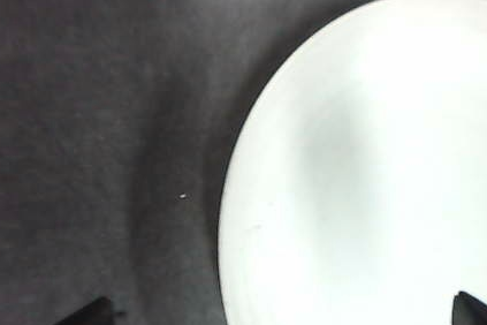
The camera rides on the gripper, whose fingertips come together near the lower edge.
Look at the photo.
Prompt: With respect to the gripper, is the white plate at 441,148 located on the left or on the right? Reply in plain English.
Response: Hmm, right.

Prompt: How much does the wrist need to advance for the fingertips to be even with the white plate at 441,148 (inches)? Reply in plain English.
Response: Roughly 4.4 in.

